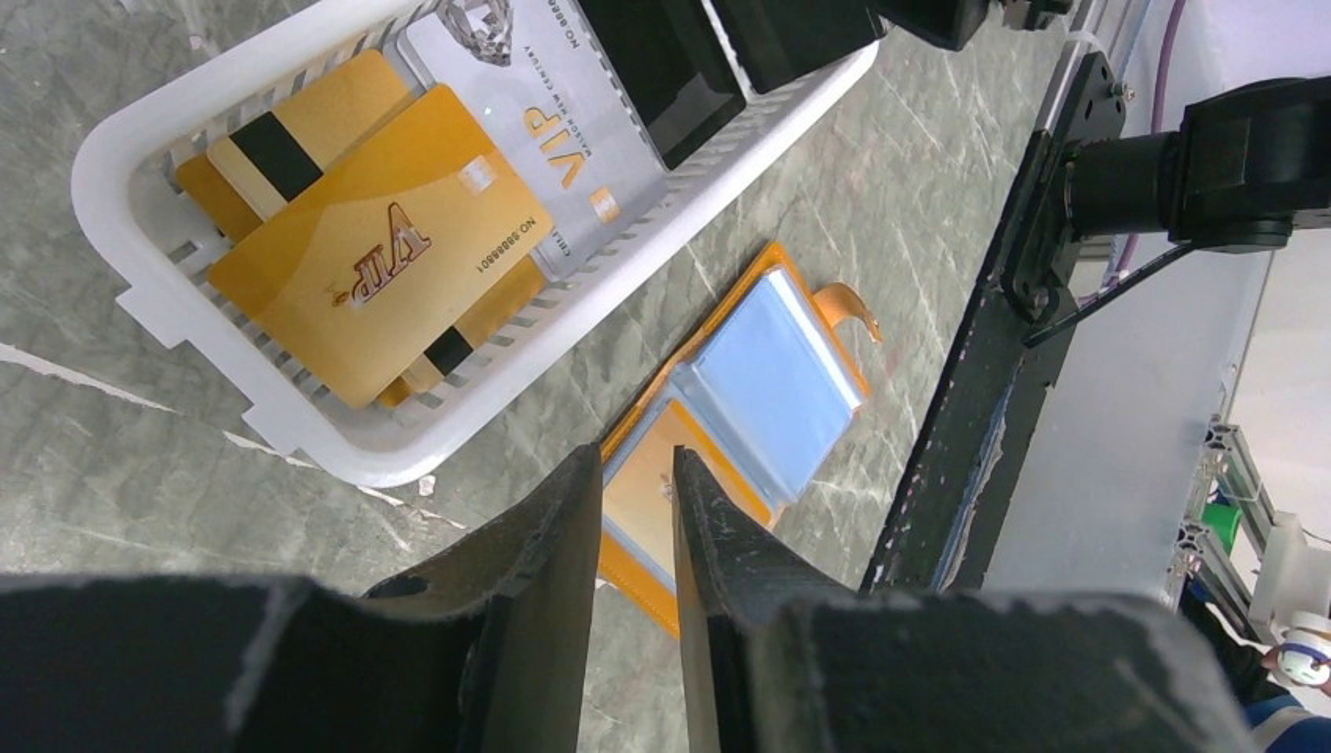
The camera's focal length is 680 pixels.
**Report the depth value at the white basket @ (135, 187). Use m.**
0.151 m

**Roughly how long would you say the orange-gold card @ (363, 270) is in m?**
0.084 m

**narrower than 0.1 m, the orange-gold card @ (363, 270)? Write 1 for yes and 0 for no.**
1

**How far from the white basket @ (135, 187) is the orange-gold card @ (363, 270) in m?**
0.054 m

**Camera distance of the orange-gold card @ (363, 270) in m?**
0.191 m

